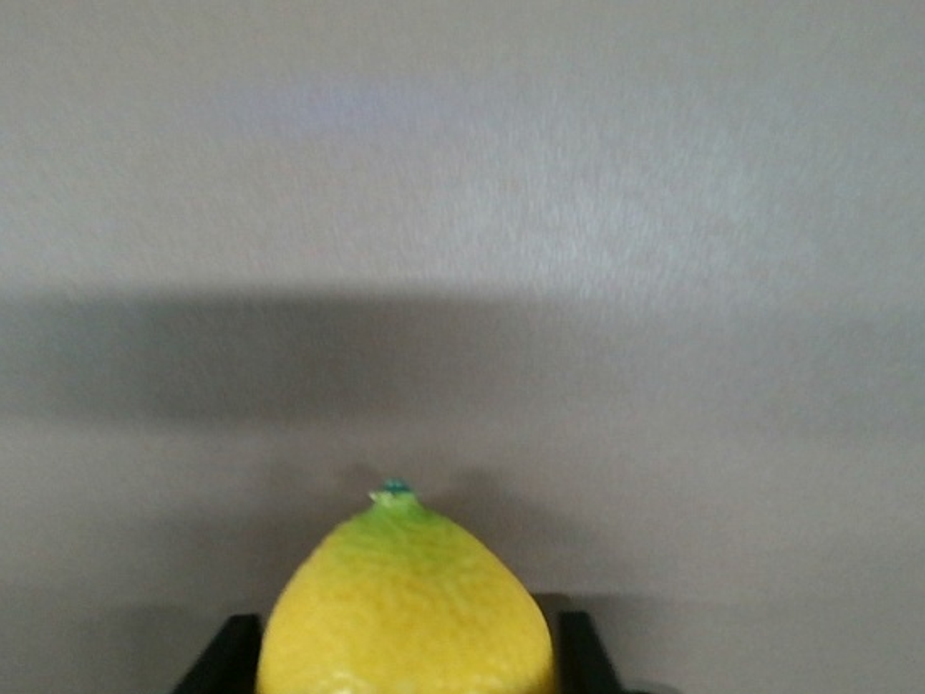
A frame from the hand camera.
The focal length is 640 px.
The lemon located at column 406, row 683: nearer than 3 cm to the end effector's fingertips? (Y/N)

N.

